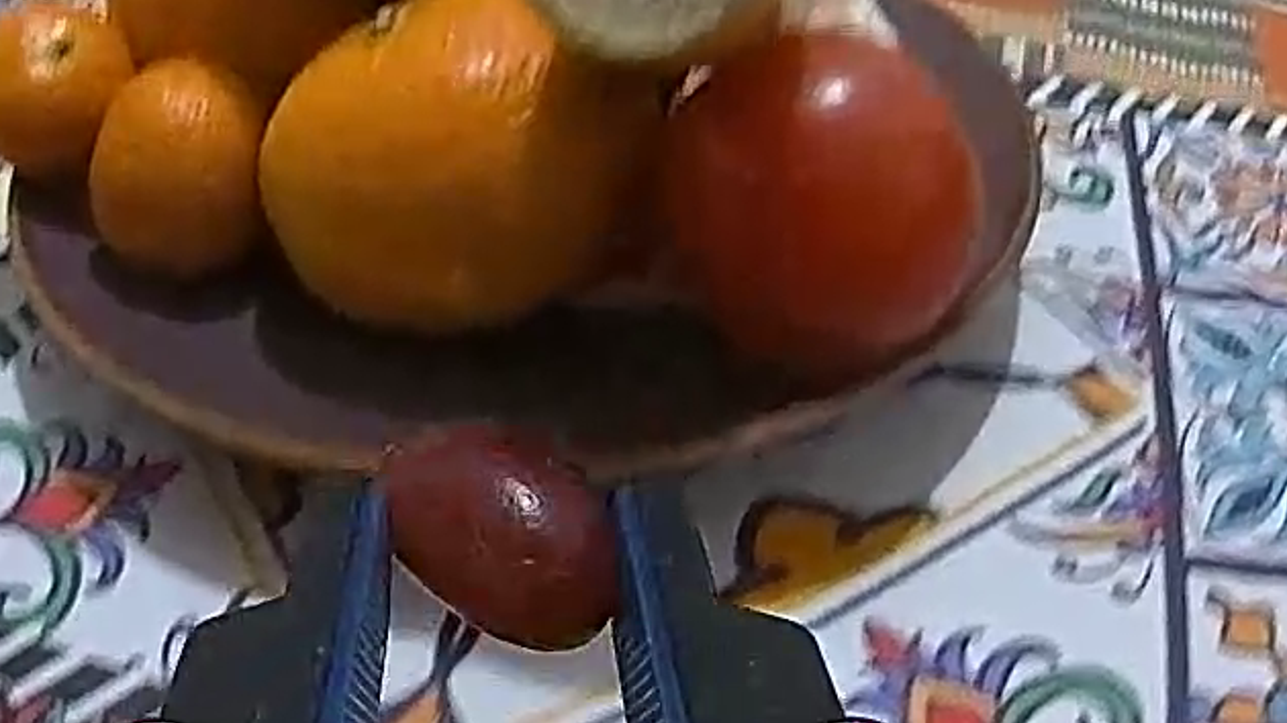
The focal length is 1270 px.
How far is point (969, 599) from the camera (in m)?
0.17
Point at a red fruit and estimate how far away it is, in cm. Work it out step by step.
Pixel: (822, 170)
Endpoints: (688, 272), (962, 135)
Apparent size = √((962 − 688)² + (272 − 135)²) = 306 px
Actual size ≈ 4.3 cm
Depth = focal length × actual size / apparent size = 1270 × 4.3 / 306 = 17.8 cm
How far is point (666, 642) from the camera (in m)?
0.09
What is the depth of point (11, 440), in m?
0.21
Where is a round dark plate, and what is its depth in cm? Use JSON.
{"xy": [242, 364], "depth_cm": 20.1}
